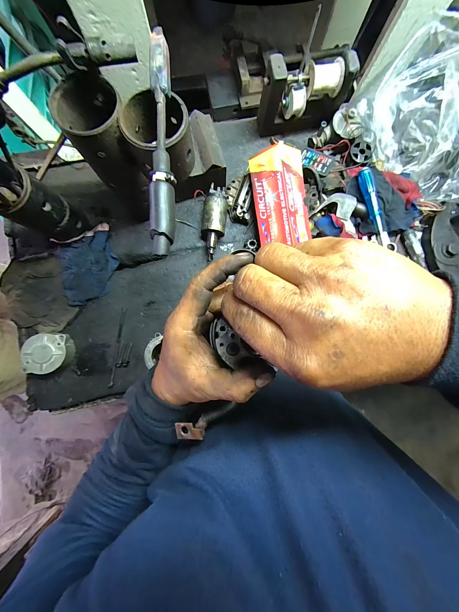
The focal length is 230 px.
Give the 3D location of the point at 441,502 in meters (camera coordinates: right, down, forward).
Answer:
(0.152, 0.141, 0.168)

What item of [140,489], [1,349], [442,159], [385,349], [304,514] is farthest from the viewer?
[1,349]

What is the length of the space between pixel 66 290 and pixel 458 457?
1.943 meters

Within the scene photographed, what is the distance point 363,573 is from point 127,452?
217 mm

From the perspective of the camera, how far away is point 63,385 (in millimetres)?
497

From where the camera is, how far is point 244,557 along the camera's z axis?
0.137 m

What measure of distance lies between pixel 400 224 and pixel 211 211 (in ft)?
1.347

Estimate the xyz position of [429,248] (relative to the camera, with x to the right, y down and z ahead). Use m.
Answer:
(0.432, -0.125, 0.507)

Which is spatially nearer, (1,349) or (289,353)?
(289,353)

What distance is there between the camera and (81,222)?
1.576ft

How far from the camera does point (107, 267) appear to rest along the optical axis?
51.0cm

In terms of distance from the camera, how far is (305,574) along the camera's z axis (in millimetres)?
131

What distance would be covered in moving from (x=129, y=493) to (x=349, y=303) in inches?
11.37

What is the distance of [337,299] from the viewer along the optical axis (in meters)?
0.114

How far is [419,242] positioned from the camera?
509 mm

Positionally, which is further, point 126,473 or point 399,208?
point 399,208

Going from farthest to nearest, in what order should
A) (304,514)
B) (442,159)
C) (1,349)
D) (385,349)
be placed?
(1,349), (442,159), (304,514), (385,349)

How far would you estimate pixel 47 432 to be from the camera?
1.267 m

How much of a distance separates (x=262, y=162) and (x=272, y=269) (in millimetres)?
414

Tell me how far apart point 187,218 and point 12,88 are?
0.334 m

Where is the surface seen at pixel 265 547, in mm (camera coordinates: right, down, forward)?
(23, 151, 146)

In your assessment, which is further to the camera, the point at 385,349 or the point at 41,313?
the point at 41,313

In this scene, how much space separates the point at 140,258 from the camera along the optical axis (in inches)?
20.71
